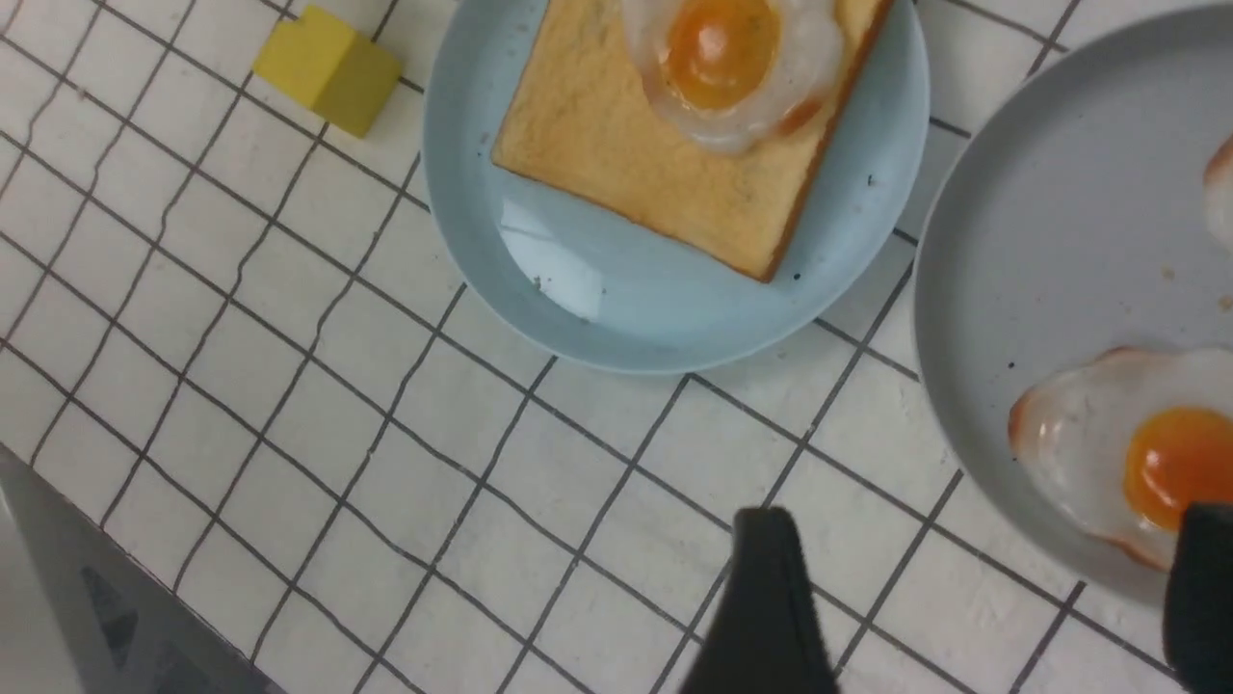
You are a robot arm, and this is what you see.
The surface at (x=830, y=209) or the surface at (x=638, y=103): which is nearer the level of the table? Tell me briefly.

Of the surface at (x=830, y=209) and the surface at (x=638, y=103), the surface at (x=830, y=209) is lower.

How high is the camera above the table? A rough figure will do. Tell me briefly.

The camera is 0.32 metres above the table.

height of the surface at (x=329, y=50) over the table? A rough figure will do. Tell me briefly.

Relative to the table, the height of the surface at (x=329, y=50) is 0.03 metres.

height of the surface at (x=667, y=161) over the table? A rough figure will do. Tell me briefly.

Relative to the table, the height of the surface at (x=667, y=161) is 0.02 metres.

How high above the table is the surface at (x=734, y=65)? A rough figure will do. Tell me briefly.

Relative to the table, the height of the surface at (x=734, y=65) is 0.04 metres.

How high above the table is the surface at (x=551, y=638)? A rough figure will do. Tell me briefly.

The surface at (x=551, y=638) is 0.00 metres above the table.

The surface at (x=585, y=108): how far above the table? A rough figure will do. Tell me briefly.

Measured up from the table, the surface at (x=585, y=108) is at 0.02 metres.

